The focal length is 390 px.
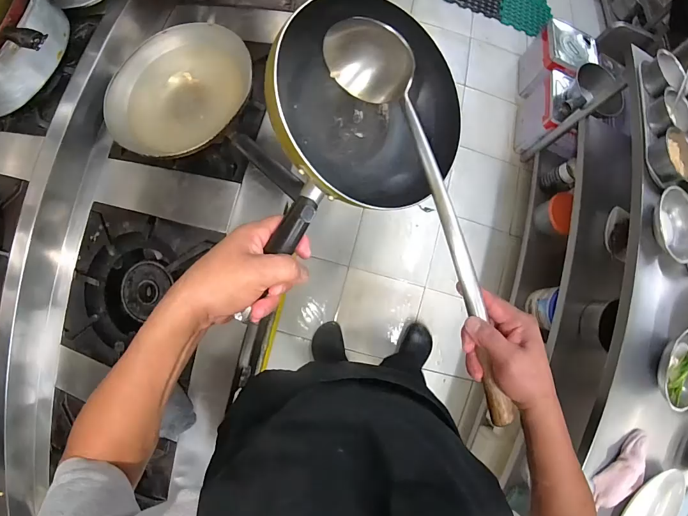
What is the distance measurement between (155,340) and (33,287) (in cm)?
52.2

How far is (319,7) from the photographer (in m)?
0.436

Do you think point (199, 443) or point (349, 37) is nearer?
point (349, 37)

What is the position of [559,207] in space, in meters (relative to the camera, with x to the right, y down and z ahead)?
(0.741, -0.177, 1.191)

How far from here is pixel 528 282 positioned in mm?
1276

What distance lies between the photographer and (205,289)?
32.7 centimetres

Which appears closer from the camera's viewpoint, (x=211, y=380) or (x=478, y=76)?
(x=211, y=380)

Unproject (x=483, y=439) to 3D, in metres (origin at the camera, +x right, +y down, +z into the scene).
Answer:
(0.493, 0.614, 1.188)

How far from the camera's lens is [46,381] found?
617 mm

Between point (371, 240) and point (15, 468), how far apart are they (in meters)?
1.305

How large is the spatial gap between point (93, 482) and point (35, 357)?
1.816ft

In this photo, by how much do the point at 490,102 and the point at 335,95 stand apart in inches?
49.88

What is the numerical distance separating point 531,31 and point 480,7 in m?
0.271

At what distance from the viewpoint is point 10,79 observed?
1.546 feet

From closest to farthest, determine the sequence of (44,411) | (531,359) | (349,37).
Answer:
(531,359) → (349,37) → (44,411)

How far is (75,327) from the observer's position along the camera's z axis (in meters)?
0.619

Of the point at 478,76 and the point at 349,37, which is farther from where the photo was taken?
the point at 478,76

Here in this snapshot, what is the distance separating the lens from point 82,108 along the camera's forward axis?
2.003 feet

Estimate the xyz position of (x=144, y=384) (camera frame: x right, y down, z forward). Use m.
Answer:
(-0.183, 0.117, 0.316)

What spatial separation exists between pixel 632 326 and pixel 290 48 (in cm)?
78.0

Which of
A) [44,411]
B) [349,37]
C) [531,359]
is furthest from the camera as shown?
[44,411]

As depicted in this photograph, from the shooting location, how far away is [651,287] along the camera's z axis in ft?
2.074

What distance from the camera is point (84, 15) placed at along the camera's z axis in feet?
1.922
